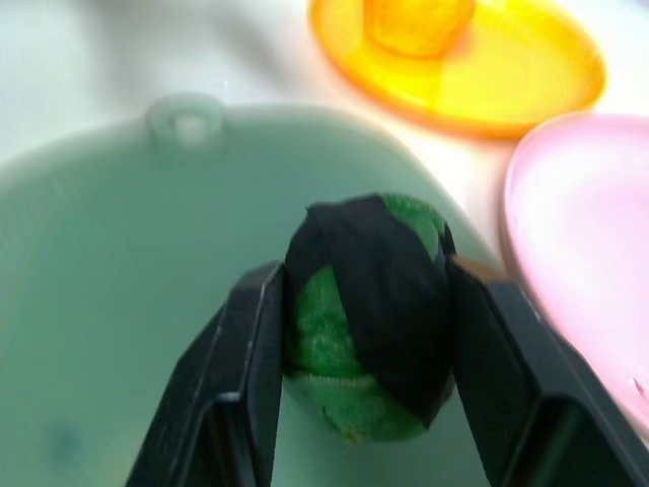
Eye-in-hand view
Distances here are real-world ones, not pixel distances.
How far is pixel (481, 228) located from pixel (239, 293)?
Answer:
About 0.15 metres.
Need the closer of the green-and-black fruit at (367, 309) and pixel (133, 57) to the camera.
Answer:
The green-and-black fruit at (367, 309).
Relative to the camera, is pixel (486, 310) nearer than pixel (90, 19)?
Answer:
Yes.
How far apart, point to point, are the green-and-black fruit at (367, 309) and pixel (486, 310)?
Answer:
About 0.02 metres.
From where this photo was taken, how far away is pixel (481, 228)?
Answer:
About 0.19 metres.
Camera-wise, pixel (350, 273) or pixel (556, 164), which is closer?
Answer:
Pixel (350, 273).
What depth would a depth sensor at the camera report for pixel (239, 293)?
Answer:
About 0.08 metres.
